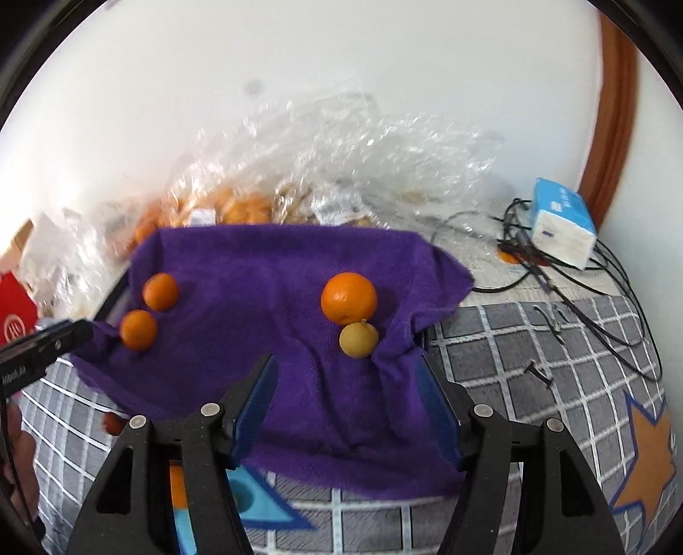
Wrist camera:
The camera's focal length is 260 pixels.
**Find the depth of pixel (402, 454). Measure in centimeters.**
12.4 cm

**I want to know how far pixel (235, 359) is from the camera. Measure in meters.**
0.191 m

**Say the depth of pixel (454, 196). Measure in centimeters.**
29.1 cm

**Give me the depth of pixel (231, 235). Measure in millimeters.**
263 mm

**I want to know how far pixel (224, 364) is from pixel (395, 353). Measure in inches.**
5.2 in

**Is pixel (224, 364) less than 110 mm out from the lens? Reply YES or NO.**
NO

